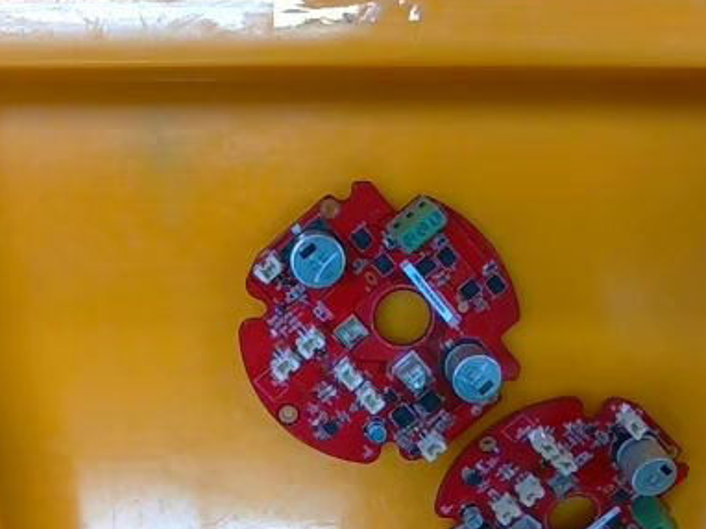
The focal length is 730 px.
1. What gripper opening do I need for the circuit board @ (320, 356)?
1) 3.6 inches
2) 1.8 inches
1
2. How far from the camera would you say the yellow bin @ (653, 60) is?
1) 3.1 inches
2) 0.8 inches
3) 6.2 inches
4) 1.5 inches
3
